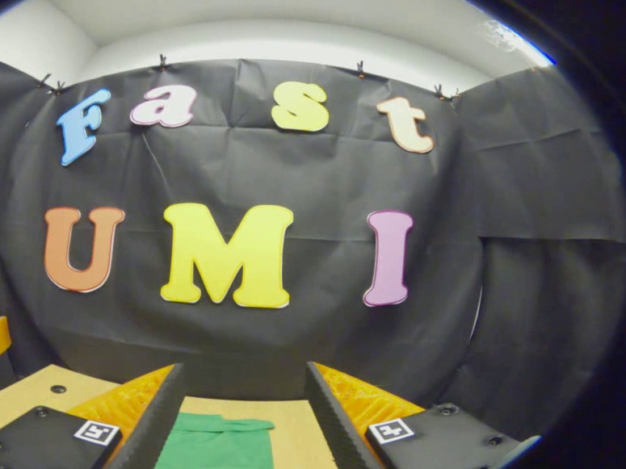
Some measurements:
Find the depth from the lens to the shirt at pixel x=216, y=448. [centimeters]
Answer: 35.5 centimeters.
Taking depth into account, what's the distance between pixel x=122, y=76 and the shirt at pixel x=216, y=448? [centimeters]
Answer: 145.5 centimeters.
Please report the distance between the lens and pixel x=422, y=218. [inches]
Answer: 31.0 inches.
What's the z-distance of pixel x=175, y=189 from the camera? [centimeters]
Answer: 65.1 centimeters.
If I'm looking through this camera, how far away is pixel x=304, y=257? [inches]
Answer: 27.6 inches.
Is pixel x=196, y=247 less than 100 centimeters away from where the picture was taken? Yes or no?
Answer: Yes.
